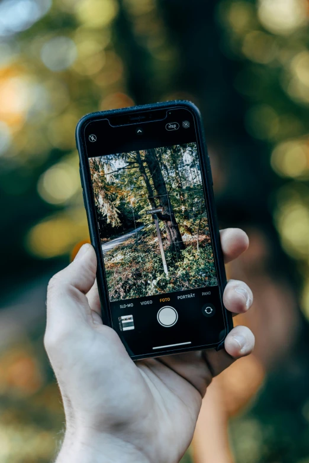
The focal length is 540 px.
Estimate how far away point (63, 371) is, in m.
0.30
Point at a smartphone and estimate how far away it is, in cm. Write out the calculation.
Location: (154, 227)
Edges: (135, 106), (174, 353)
Apparent size = √((174 − 135)² + (353 − 106)²) = 250 px
Actual size ≈ 14.9 cm
Depth = focal length × actual size / apparent size = 540 × 14.9 / 250 = 32.2 cm
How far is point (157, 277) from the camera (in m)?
0.32
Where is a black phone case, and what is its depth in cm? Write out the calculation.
Location: (209, 204)
Edges: (125, 109), (186, 350)
Apparent size = √((186 − 125)² + (350 − 109)²) = 249 px
Actual size ≈ 14.9 cm
Depth = focal length × actual size / apparent size = 540 × 14.9 / 249 = 32.3 cm
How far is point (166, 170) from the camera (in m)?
0.32
